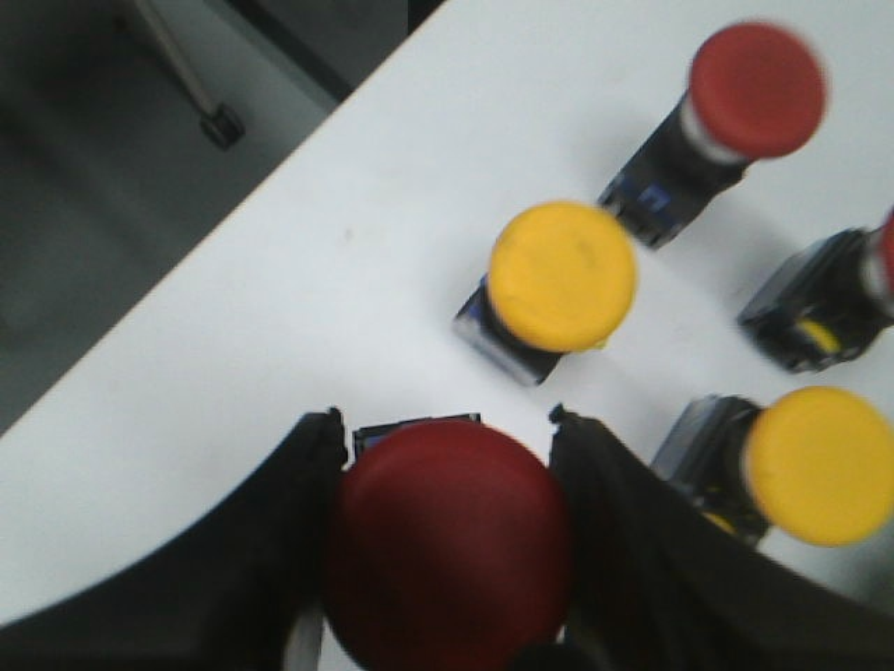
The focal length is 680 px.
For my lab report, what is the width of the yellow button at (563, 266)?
Roughly 3.7 cm
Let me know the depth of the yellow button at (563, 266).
Roughly 17.2 cm
